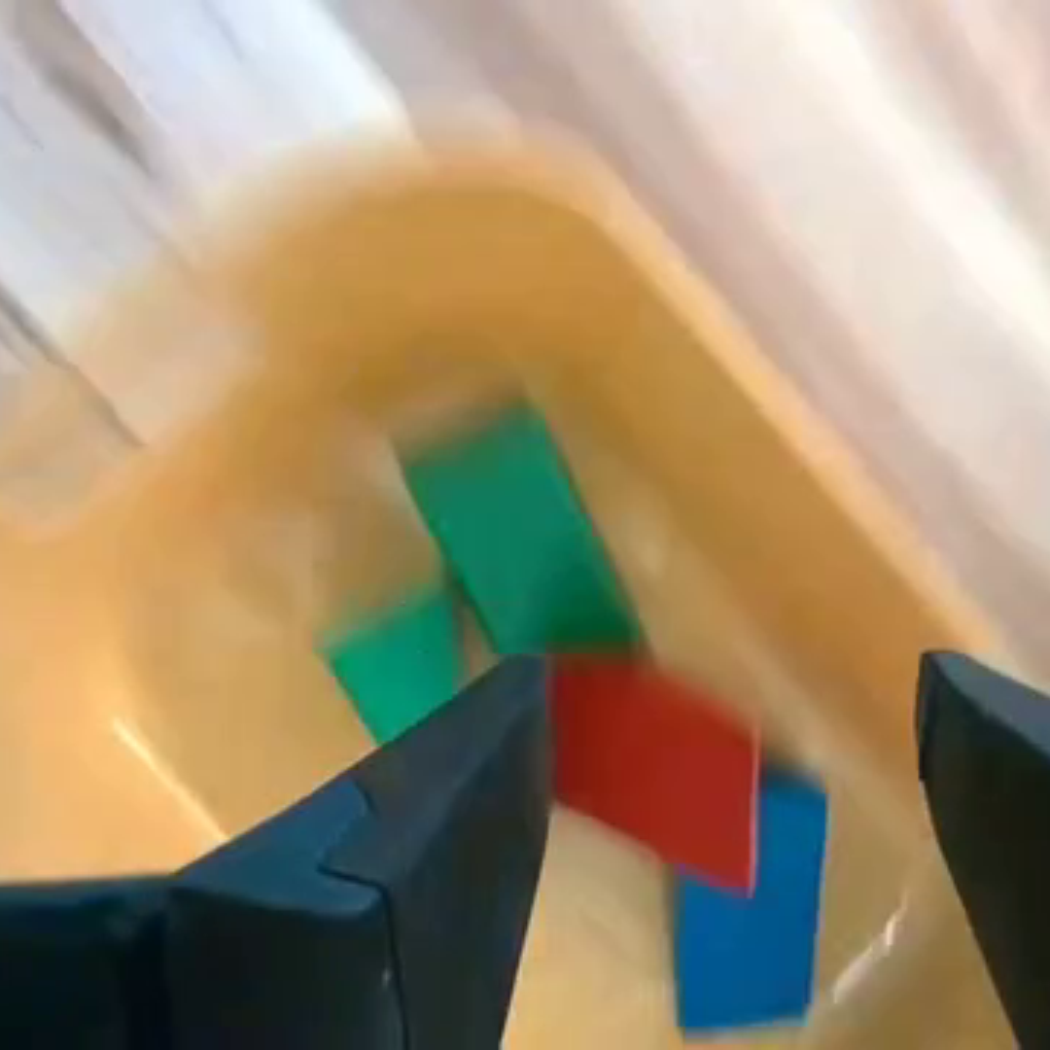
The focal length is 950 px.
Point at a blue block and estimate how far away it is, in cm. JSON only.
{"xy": [745, 934], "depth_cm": 21.3}
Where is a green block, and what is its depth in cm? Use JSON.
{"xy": [494, 491], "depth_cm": 19.1}
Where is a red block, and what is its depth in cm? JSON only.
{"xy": [654, 753], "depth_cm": 19.2}
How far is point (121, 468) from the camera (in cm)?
20.0
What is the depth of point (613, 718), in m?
0.19
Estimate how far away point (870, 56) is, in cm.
22.2
